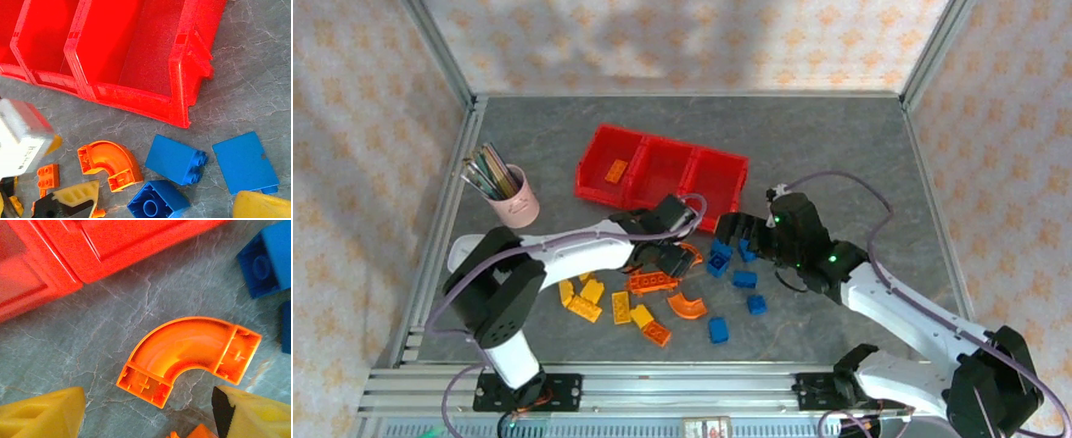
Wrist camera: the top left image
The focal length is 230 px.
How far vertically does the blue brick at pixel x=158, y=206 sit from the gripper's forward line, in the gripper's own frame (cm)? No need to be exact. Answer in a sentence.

I'd say 8 cm down.

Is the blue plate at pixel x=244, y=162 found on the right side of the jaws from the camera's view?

Yes

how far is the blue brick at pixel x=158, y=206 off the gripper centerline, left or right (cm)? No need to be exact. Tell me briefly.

Roughly 3 cm right for the blue brick at pixel x=158, y=206.

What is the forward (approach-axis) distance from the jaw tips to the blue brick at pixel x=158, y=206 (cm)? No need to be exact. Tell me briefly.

Still 7 cm.

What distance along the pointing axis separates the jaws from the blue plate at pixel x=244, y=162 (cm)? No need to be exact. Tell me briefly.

Approx. 6 cm.

